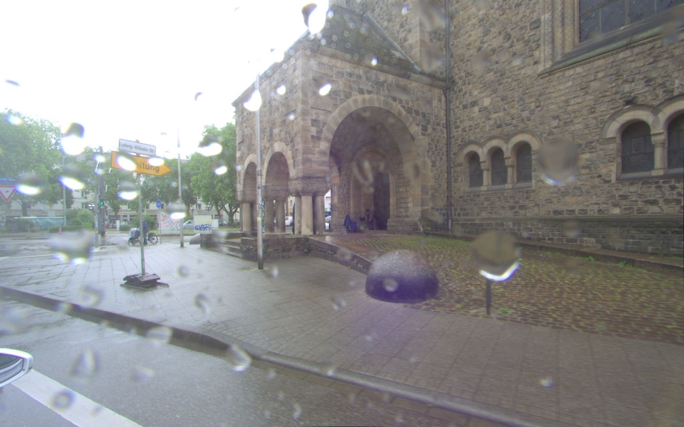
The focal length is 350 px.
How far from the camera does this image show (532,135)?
1224 cm

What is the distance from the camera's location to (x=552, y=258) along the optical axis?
29.3 ft

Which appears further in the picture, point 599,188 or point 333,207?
point 333,207

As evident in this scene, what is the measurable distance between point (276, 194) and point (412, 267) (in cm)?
947

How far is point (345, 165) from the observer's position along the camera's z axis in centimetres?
1877

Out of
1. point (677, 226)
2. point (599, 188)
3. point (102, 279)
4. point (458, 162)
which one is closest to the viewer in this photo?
point (102, 279)

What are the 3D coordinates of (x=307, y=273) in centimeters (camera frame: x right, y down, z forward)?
(-83, 122, 829)

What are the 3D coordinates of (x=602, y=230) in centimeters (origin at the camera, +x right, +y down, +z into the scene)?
(777, 28, 1044)

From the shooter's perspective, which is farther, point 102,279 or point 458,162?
point 458,162

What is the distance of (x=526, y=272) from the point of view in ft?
24.4

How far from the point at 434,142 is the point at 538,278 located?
896 cm

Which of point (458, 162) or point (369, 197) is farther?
point (369, 197)

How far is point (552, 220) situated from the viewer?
38.1ft

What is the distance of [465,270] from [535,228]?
5998 millimetres

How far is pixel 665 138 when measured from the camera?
9.40 meters

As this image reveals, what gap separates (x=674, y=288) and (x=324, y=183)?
880 cm

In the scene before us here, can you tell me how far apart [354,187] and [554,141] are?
9383 mm

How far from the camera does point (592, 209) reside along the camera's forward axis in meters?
10.7

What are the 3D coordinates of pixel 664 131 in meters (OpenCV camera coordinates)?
(8.62, -2.29, 9.34)

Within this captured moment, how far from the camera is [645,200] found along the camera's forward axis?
9.68 m

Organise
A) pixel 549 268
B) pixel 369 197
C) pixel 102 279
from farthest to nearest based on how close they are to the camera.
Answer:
pixel 369 197
pixel 102 279
pixel 549 268

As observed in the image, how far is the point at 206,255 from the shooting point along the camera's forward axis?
12.5 metres

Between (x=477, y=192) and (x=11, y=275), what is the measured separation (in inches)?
599
